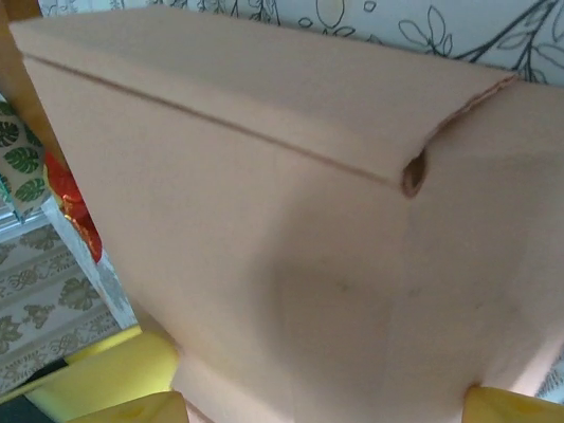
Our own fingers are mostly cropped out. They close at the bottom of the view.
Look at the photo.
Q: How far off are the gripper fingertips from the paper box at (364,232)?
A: It measures 5.3 centimeters.
